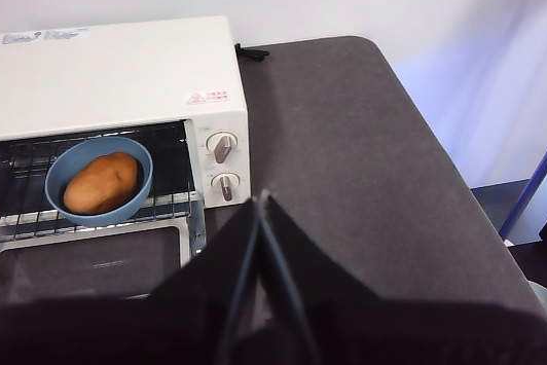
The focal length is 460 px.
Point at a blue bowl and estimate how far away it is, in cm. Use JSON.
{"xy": [71, 162], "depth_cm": 55.5}
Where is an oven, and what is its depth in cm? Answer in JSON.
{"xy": [80, 79], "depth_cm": 55.3}
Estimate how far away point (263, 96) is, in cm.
84.5
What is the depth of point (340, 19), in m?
0.955
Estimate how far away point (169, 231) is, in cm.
63.6
